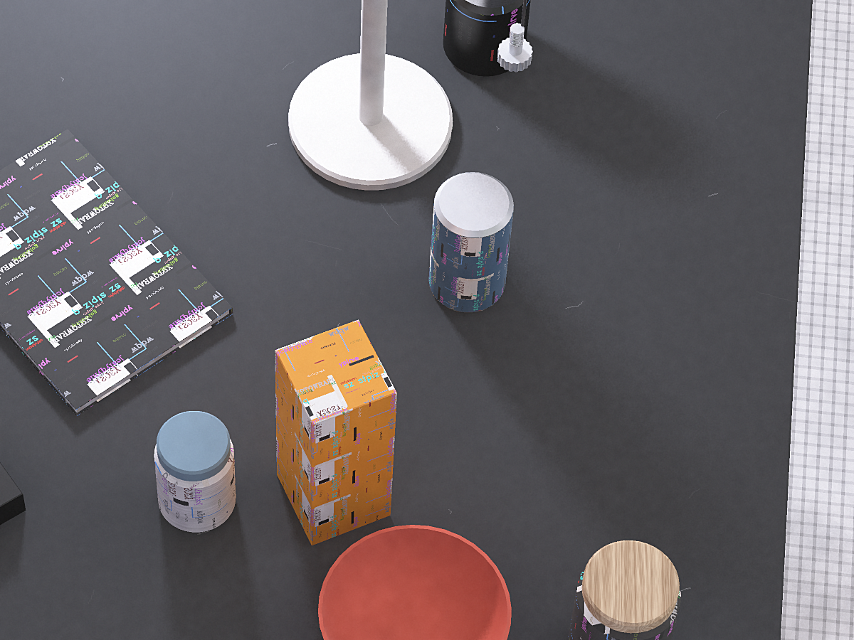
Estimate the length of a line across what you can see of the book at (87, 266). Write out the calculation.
Real span ≈ 16.5 cm
Edge pixels: (8, 336), (146, 215)
Apparent span = √((146 − 8)² + (336 − 215)²) = 184 px
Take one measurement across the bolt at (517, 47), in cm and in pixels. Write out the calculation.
Real span ≈ 2.7 cm
Edge pixels: (499, 47), (531, 47)
Apparent span = 531 − 499 = 32 px
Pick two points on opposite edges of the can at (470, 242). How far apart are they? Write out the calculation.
Real span ≈ 6.4 cm
Edge pixels: (431, 238), (509, 246)
Apparent span = √((509 − 431)² + (246 − 238)²) = 78 px
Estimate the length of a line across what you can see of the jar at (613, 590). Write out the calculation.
Real span ≈ 7.9 cm
Edge pixels: (576, 590), (679, 590)
Apparent span = 679 − 576 = 103 px
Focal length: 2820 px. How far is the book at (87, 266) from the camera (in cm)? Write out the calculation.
Distance = focal length × real span ÷ apparent span = 2820 × 16.5 ÷ 184 = 252.9 cm
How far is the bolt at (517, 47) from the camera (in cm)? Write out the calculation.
Distance = focal length × real span ÷ apparent span = 2820 × 2.7 ÷ 32 = 237.9 cm
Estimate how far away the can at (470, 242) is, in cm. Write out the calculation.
Distance = focal length × real span ÷ apparent span = 2820 × 6.4 ÷ 78 = 231.4 cm
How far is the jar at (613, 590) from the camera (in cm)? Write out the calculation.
Distance = focal length × real span ÷ apparent span = 2820 × 7.9 ÷ 103 = 216.3 cm
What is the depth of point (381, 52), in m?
2.42
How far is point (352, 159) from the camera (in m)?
2.48
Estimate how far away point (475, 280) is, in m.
2.37
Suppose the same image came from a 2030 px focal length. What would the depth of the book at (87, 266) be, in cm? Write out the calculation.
Distance = focal length × real span ÷ apparent span = 2030 × 16.5 ÷ 184 = 182.0 cm
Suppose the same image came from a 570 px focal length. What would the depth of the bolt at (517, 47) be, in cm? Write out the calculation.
Distance = focal length × real span ÷ apparent span = 570 × 2.7 ÷ 32 = 48.1 cm
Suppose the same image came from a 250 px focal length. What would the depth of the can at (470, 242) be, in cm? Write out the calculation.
Distance = focal length × real span ÷ apparent span = 250 × 6.4 ÷ 78 = 20.5 cm
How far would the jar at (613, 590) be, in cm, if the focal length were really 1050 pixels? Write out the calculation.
Distance = focal length × real span ÷ apparent span = 1050 × 7.9 ÷ 103 = 80.5 cm
